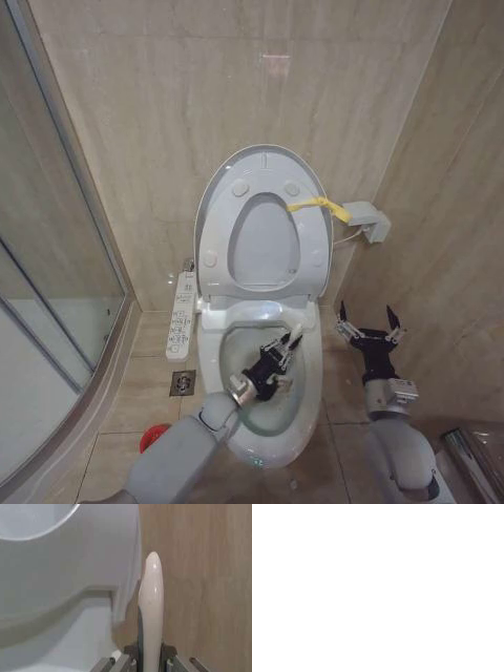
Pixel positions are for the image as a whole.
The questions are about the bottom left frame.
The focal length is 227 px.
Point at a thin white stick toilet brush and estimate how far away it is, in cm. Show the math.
Pixel: (151, 613)
Opposite edges: (139, 615), (163, 615)
Apparent size = 163 - 139 = 24 px
Physical size ~ 1.9 cm
Depth = focal length * physical size / apparent size = 227 * 1.9 / 24 = 18.0 cm
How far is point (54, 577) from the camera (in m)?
0.263
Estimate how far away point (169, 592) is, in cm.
66.7
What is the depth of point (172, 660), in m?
0.162
